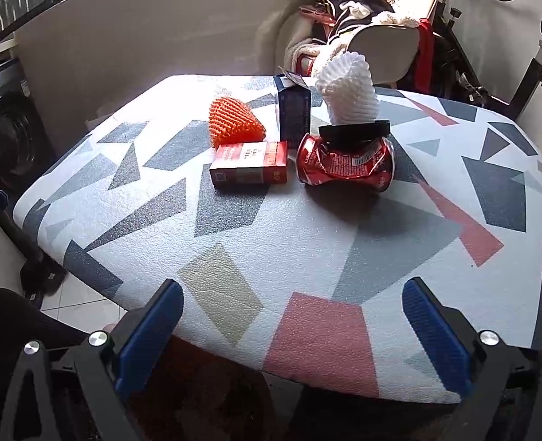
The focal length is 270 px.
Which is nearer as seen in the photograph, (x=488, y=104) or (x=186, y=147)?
(x=186, y=147)

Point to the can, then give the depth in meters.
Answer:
(344, 163), 0.274 meters

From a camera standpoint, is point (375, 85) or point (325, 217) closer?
point (325, 217)

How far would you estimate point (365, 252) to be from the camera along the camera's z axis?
23.1 cm

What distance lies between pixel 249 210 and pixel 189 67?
1.19 m

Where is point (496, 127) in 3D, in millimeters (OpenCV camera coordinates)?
(443, -180, 381)

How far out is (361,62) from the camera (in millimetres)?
237

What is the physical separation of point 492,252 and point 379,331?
5.89 inches

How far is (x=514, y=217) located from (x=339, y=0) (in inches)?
41.75

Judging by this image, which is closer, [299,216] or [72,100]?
[299,216]

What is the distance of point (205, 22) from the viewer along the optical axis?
3.274 ft

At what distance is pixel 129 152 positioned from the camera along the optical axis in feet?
1.33

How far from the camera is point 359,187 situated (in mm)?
291

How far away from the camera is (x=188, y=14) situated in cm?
94.4

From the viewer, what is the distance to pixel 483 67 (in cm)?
91.0

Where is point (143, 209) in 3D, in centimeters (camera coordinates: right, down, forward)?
(-15.3, -1.1, 30.1)

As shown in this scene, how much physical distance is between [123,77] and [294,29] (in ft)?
2.77

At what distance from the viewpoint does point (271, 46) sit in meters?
1.16
